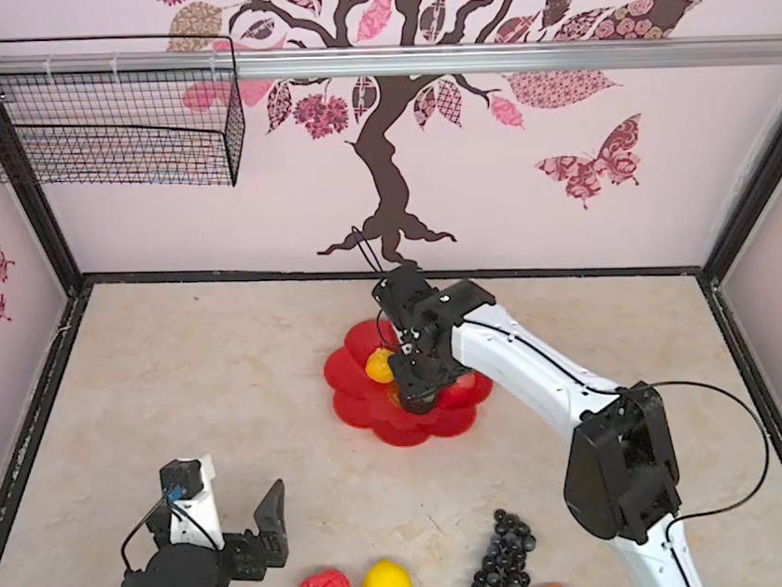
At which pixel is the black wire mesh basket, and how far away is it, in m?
(81, 107), 0.952 m
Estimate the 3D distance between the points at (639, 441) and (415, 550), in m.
0.377
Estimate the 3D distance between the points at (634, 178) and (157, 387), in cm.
87.4
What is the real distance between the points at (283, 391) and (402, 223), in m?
0.372
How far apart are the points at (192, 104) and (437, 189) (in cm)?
42.6
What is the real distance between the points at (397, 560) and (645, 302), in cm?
65.6
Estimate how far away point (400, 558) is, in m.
0.909
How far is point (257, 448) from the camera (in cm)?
101.4
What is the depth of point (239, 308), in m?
1.202
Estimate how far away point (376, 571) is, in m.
0.842
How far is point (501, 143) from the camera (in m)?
1.087
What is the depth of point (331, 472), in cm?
98.7
